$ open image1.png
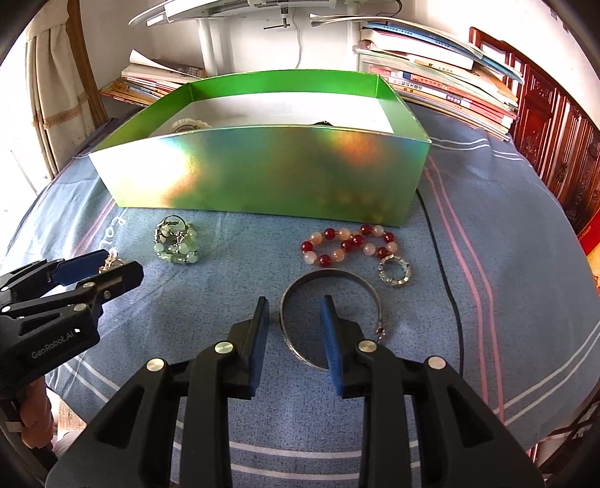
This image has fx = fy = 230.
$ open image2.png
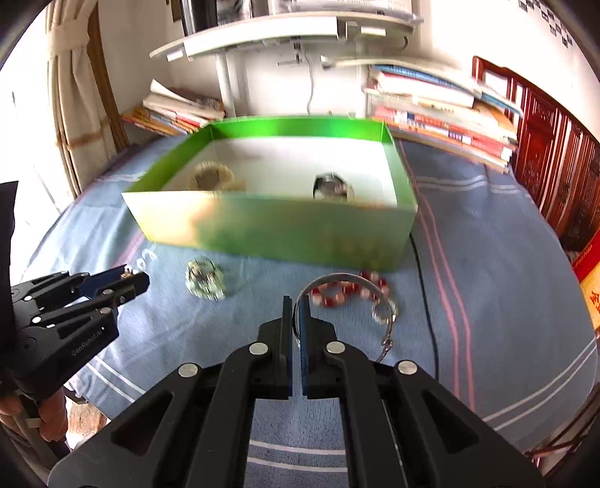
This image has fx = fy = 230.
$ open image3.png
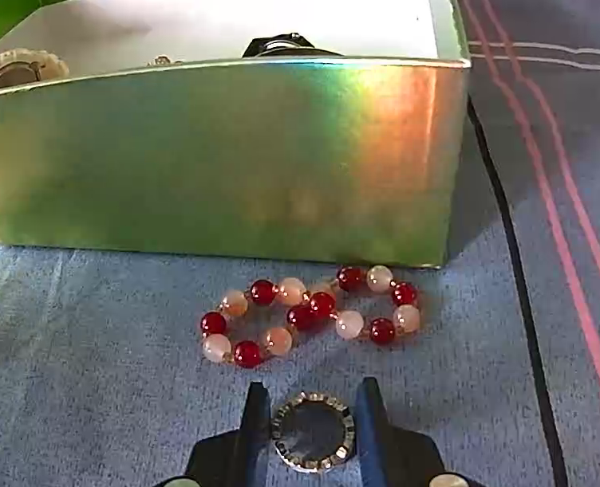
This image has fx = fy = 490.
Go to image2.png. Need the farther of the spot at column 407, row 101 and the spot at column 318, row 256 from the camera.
the spot at column 407, row 101
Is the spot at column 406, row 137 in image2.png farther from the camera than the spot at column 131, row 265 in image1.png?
yes
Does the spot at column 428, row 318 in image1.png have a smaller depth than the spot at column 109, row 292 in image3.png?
yes
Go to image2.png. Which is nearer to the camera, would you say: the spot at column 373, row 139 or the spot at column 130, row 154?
the spot at column 373, row 139
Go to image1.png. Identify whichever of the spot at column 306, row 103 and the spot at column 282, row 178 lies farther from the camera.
the spot at column 306, row 103
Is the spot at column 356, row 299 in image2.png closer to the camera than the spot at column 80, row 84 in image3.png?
no
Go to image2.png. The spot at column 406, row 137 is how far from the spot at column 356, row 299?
0.340 meters
